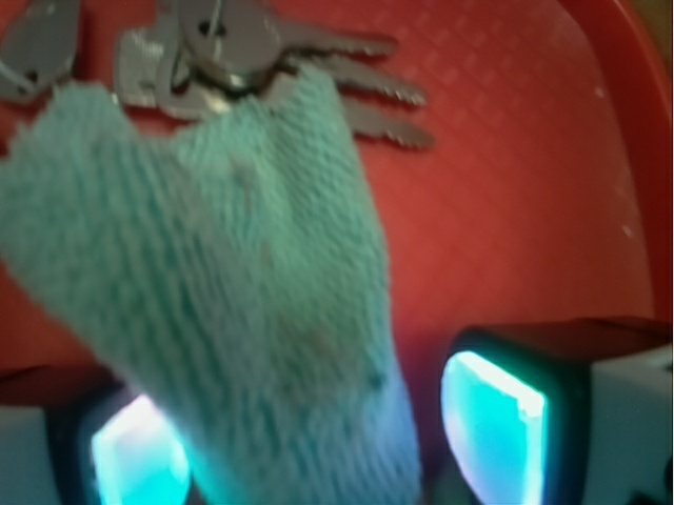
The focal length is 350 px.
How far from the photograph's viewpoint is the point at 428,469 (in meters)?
0.074

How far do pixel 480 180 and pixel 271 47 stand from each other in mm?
58

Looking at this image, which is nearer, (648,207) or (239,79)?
(239,79)

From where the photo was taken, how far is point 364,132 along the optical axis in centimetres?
7.8

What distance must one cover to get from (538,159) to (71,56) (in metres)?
0.112

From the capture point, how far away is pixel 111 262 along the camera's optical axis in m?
0.038

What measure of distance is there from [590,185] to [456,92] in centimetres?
4.8

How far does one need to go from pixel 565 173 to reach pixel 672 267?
0.145ft

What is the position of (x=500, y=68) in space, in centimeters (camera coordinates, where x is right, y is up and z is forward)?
(4.9, 5.2, 9.1)

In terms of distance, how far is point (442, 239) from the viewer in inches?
3.20

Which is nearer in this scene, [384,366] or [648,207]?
[384,366]

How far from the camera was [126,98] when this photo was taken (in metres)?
0.065

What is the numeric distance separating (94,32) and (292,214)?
2.30 inches

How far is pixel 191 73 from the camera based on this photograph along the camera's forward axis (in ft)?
0.221

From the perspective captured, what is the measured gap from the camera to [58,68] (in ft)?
0.203

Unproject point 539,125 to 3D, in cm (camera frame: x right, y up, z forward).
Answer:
(6.1, 3.6, 9.2)

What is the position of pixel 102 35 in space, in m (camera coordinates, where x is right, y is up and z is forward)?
(-0.046, 0.047, 0.067)

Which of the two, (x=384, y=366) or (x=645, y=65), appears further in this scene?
(x=645, y=65)

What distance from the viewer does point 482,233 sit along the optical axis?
84 mm

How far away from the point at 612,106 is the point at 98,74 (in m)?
0.140

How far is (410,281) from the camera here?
78 mm
